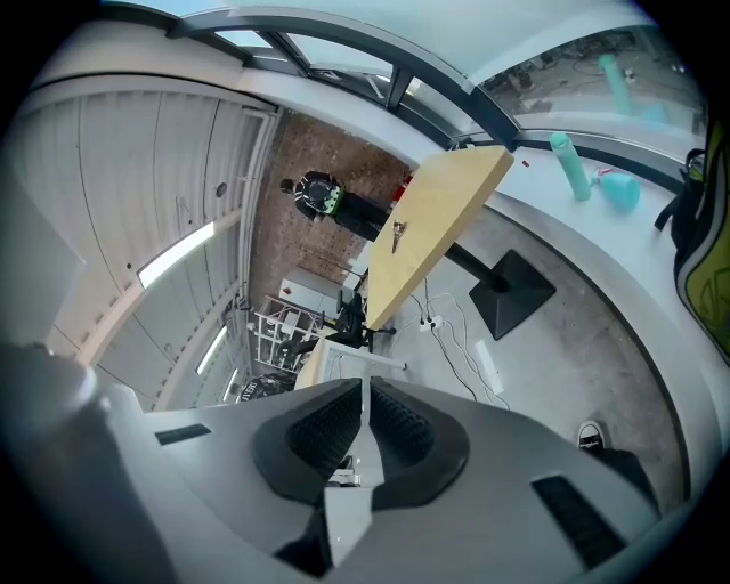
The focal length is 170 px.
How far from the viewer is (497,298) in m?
0.87

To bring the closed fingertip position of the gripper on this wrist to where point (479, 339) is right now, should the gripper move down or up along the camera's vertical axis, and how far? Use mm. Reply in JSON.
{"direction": "down", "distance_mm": 230}

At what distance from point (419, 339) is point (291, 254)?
318.3cm

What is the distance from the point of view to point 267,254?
3514mm

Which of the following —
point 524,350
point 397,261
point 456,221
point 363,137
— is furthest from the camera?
point 363,137

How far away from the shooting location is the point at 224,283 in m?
3.48

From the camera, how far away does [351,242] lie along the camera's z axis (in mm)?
3316

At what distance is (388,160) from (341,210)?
1395 millimetres

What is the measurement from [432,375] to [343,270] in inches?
117.36

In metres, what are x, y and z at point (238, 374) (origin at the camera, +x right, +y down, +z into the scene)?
(-4.827, 3.087, 5.289)

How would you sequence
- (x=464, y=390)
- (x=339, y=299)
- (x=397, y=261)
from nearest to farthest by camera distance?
1. (x=397, y=261)
2. (x=464, y=390)
3. (x=339, y=299)

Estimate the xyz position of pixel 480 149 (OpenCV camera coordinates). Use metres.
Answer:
(0.289, -0.364, 0.315)

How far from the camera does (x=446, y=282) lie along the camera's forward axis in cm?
138.3

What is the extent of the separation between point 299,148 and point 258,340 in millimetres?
5273

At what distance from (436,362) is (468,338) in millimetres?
305

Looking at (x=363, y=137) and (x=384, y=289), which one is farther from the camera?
(x=363, y=137)

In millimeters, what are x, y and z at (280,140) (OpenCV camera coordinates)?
(-1431, -2512, 2118)

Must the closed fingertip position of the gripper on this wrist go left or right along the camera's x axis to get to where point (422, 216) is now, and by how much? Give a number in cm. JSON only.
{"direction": "right", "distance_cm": 18.7}

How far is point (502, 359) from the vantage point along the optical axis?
753mm

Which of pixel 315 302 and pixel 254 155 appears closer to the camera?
pixel 254 155

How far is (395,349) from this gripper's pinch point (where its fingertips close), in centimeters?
168.7

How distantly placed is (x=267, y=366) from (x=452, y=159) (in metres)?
7.25

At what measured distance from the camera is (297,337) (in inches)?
177.81

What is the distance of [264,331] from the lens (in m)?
4.42

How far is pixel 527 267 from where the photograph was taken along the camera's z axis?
769mm

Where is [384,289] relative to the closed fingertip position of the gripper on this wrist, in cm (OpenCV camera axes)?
(6.9, -6.6, 48.3)

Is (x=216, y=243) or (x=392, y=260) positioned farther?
(x=216, y=243)
